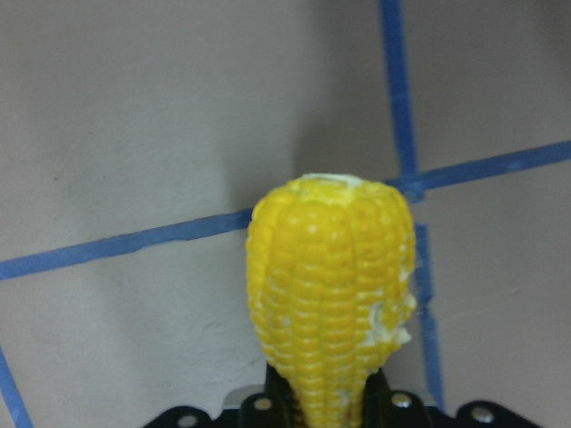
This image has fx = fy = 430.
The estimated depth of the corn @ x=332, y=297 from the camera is 12.5 cm.
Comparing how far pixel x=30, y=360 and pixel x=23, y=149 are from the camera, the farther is pixel x=30, y=360.
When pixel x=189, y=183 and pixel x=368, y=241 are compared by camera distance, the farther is pixel x=189, y=183.
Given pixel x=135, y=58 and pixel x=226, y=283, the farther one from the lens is pixel x=226, y=283.
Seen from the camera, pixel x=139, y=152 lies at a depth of 20.5 cm.
